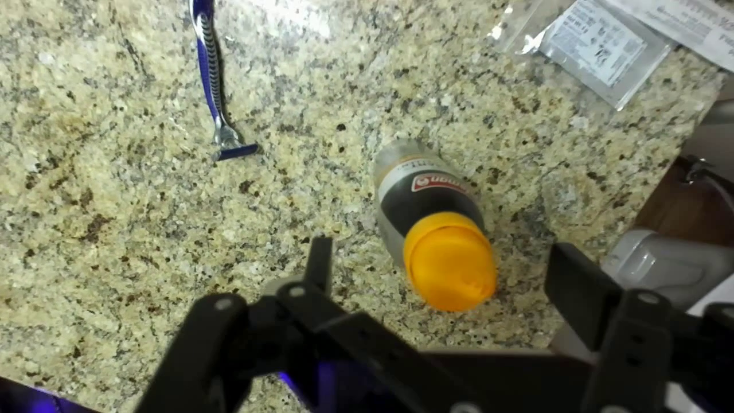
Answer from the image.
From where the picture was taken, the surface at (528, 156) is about 33.8 cm away.
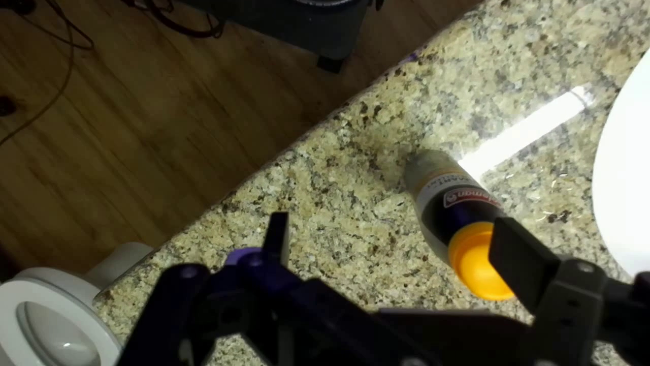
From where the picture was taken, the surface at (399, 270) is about 39.6 cm away.
